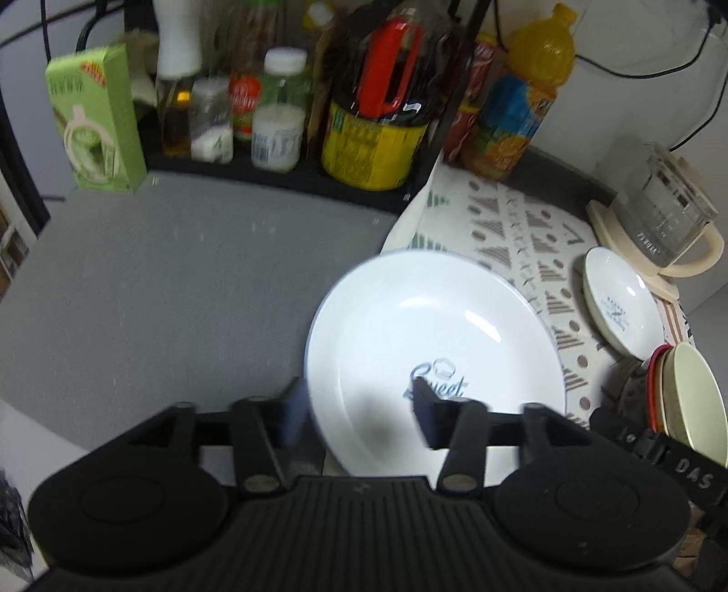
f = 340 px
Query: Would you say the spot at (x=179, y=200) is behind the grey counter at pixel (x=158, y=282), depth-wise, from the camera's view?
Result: Yes.
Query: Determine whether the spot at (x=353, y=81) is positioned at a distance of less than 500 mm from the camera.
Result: Yes.
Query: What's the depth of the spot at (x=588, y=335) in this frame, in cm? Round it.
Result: I'd say 33 cm.
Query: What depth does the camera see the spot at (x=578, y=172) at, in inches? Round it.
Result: Somewhere near 19 in.
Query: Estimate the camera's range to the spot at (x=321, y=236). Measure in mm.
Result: It's 321 mm away.
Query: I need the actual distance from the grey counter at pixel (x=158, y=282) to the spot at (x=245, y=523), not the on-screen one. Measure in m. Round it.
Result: They're about 0.27 m apart.
